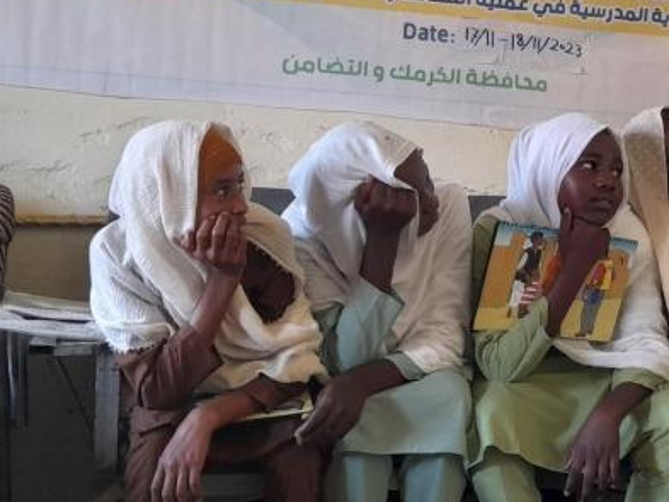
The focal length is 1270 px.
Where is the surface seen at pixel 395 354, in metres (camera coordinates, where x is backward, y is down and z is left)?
(-2.67, 0.22, -0.13)

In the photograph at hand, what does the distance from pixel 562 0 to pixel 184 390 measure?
169 centimetres

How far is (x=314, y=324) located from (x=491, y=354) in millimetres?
381

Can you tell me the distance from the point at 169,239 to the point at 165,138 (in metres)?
0.20

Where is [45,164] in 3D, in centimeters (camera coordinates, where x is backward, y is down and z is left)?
(-346, -23, 73)

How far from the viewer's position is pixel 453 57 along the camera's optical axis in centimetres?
353

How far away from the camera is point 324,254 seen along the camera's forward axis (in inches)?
111

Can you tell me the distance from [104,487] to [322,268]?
65 cm

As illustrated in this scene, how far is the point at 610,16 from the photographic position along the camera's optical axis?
11.7 feet

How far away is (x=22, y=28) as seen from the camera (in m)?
3.43

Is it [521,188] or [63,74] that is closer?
[521,188]

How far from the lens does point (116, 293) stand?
99.6 inches

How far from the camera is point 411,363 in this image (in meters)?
2.65

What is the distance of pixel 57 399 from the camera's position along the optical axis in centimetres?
349

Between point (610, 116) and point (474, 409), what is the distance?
131 centimetres

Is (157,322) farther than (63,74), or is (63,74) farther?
(63,74)

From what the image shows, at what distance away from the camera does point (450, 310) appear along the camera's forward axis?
9.07 ft

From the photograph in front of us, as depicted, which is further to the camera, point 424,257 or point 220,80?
point 220,80

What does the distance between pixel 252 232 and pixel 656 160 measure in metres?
0.94

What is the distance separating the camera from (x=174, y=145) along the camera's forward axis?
8.39 ft

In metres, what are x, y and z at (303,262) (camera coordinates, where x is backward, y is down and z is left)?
(-2.82, 0.03, 0.06)
